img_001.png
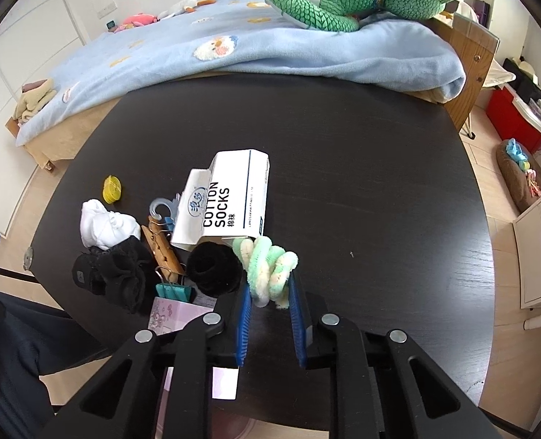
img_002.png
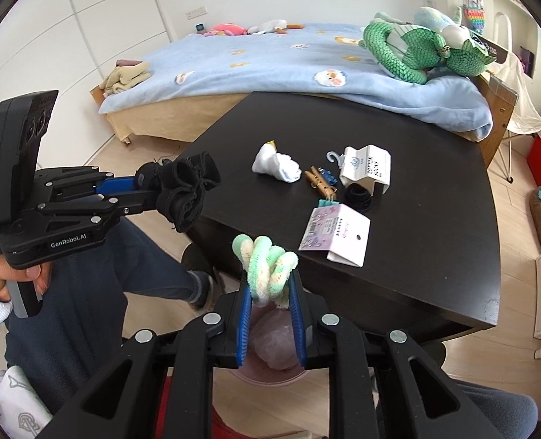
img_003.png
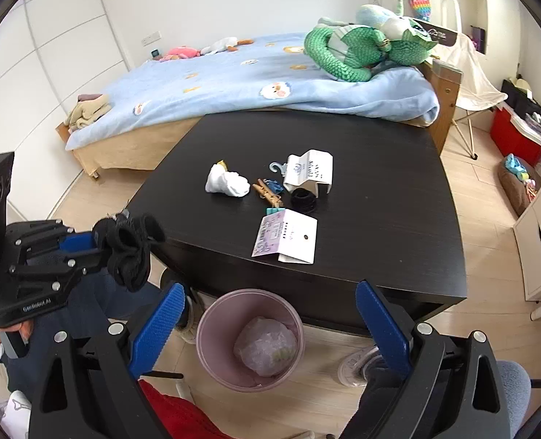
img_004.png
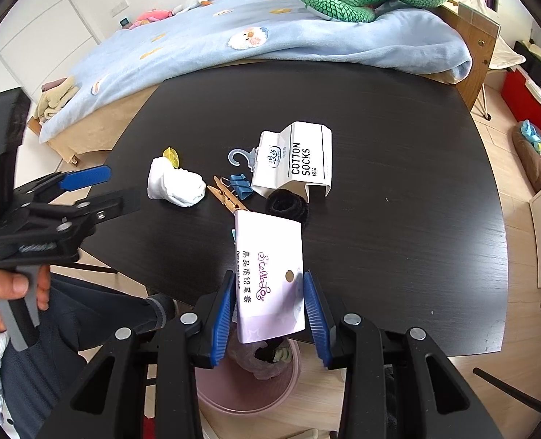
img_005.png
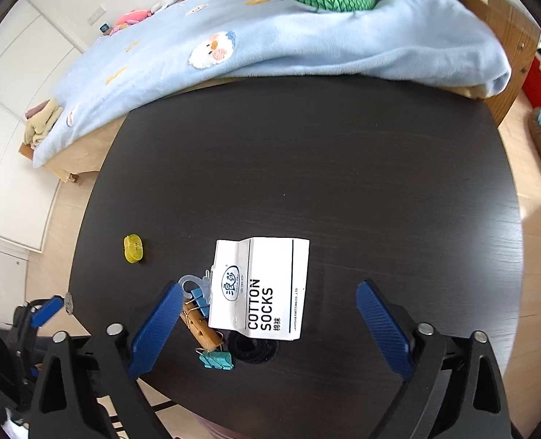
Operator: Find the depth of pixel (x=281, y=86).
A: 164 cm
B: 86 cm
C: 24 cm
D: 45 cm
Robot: C: 24 cm
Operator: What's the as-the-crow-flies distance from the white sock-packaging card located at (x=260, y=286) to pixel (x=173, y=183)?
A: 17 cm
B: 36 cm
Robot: A: 17 cm
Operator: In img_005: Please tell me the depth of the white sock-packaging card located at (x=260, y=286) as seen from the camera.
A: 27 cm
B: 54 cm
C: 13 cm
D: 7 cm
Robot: C: 13 cm
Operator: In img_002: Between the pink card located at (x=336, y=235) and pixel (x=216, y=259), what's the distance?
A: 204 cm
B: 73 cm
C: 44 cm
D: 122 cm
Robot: C: 44 cm
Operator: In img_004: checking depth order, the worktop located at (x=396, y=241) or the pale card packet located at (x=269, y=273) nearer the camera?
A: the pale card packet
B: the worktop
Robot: A: the pale card packet
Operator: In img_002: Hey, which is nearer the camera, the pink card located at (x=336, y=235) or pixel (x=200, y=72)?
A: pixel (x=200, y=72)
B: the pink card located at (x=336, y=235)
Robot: B: the pink card located at (x=336, y=235)
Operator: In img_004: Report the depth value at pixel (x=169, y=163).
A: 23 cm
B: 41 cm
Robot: A: 23 cm
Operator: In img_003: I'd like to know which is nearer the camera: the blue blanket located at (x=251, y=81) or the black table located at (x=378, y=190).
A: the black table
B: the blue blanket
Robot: A: the black table
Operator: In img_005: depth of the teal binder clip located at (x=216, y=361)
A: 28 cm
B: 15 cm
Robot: B: 15 cm
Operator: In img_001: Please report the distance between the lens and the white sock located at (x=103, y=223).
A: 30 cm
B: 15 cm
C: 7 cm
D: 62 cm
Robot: B: 15 cm
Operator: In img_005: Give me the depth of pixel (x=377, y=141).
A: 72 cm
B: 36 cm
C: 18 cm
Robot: C: 18 cm
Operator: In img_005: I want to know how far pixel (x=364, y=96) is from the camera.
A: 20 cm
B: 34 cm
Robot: A: 20 cm
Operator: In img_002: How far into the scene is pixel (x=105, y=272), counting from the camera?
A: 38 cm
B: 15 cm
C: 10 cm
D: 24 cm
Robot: D: 24 cm
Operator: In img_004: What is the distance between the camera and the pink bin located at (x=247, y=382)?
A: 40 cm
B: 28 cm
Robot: A: 40 cm
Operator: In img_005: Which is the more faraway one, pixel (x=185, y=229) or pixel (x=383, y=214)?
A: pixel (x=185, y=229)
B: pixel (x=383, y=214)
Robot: A: pixel (x=185, y=229)
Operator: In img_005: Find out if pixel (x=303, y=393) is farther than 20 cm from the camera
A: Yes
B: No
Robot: B: No
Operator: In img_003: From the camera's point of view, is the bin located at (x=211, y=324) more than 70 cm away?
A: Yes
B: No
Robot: B: No
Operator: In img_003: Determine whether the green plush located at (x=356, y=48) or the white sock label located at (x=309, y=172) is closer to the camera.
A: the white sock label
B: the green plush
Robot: A: the white sock label
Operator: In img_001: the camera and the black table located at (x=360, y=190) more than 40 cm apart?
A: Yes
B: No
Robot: B: No
